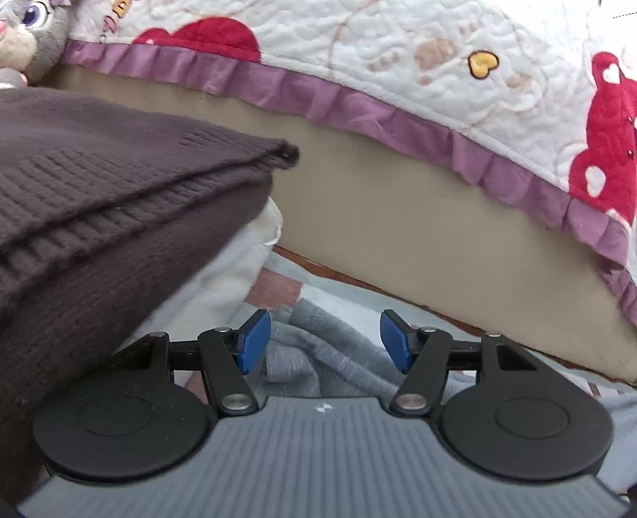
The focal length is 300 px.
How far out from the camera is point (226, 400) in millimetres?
61

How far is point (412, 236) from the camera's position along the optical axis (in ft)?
1.066

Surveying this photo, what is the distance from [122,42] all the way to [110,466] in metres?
0.491

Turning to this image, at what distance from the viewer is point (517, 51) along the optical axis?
21.9 cm

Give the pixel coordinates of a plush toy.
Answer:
[24, 36]

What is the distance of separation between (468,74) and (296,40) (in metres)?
0.190

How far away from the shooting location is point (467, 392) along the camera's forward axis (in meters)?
0.060

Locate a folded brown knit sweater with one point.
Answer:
(99, 191)

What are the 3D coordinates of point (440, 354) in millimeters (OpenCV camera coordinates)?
(37, 31, 83)

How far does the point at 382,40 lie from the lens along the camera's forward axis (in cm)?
25.3

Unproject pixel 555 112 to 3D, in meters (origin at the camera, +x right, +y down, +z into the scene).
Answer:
(0.273, -0.164, 0.235)

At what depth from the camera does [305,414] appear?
5.8cm

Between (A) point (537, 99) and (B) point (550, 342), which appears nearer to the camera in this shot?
(A) point (537, 99)

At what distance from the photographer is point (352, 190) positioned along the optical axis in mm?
318

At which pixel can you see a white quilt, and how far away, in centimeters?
(438, 71), 25.4 centimeters

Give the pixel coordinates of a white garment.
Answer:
[231, 274]

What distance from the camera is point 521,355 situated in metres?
0.076

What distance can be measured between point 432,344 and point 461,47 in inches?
12.46

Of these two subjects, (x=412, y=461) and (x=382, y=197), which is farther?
(x=382, y=197)

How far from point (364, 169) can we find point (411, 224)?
0.079 m

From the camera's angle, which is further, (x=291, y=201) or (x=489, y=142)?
(x=291, y=201)
